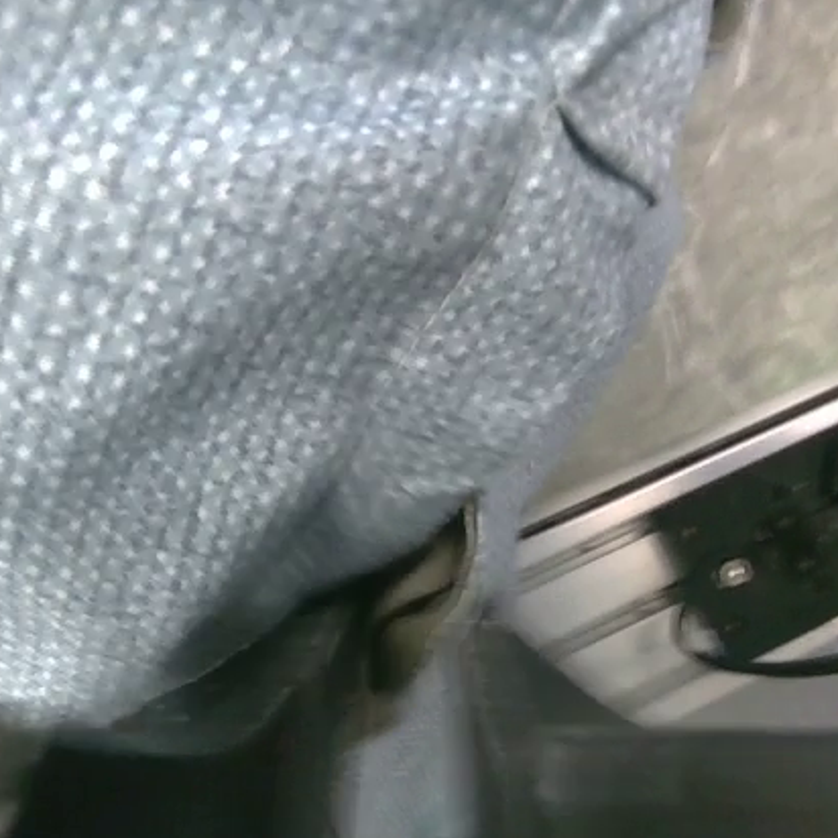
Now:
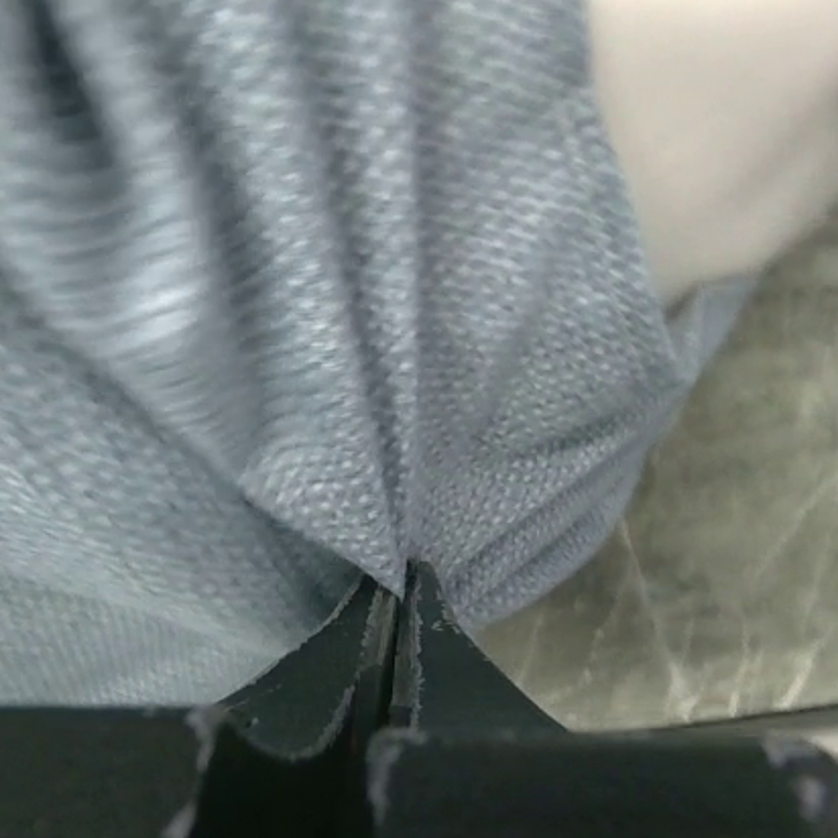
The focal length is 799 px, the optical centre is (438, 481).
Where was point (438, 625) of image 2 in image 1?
on the gripper
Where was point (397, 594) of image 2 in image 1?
on the gripper
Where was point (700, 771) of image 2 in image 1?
on the gripper
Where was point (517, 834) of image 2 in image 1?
on the gripper
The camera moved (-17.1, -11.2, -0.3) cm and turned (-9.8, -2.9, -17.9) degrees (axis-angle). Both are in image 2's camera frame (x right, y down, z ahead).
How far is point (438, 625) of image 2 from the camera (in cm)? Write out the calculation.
In image 1: it moves with the camera, so can't triangulate
Estimated depth ≈ 10.7 cm
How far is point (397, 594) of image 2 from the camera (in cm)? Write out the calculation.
In image 1: it moves with the camera, so can't triangulate
Estimated depth ≈ 12.4 cm
